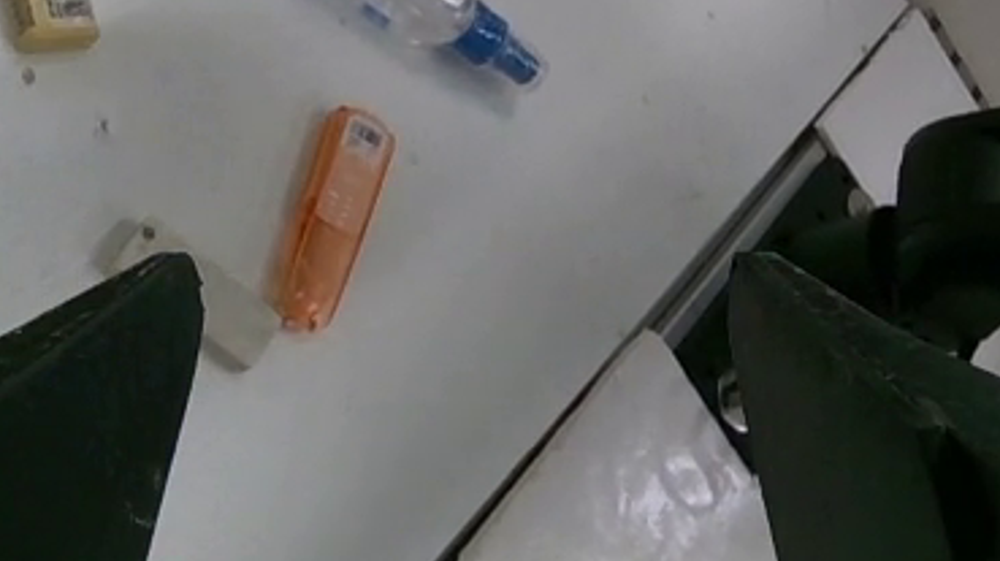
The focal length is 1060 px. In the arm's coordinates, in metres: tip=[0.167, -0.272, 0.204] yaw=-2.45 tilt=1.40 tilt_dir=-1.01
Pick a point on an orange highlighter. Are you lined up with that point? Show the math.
Orange highlighter: at (356, 150)
Going straight down, the gripper lands at: (33, 473)
Gap right in the image ≈ 0.086 m
Gap up in the image ≈ 0.120 m
Image right, in the arm's axes = (cos(yaw), sin(yaw)) = (cos(-2.45), sin(-2.45)) = (-0.770, -0.638)
Image up, in the arm's axes = (-sin(yaw), cos(yaw)) = (0.638, -0.770)
Move = gap right · image right + gap up · image up = 0.086 · (-0.770, -0.638) + 0.120 · (0.638, -0.770) = (0.010, -0.147) m
Goal = tip + move = (0.167, -0.272) + (0.010, -0.147) = (0.177, -0.419) m
Length of the move = √(0.010² + (-0.147)²) = 0.147 m
Lined up (within 0.02 m)? 0.147 ≥ 0.02, so no
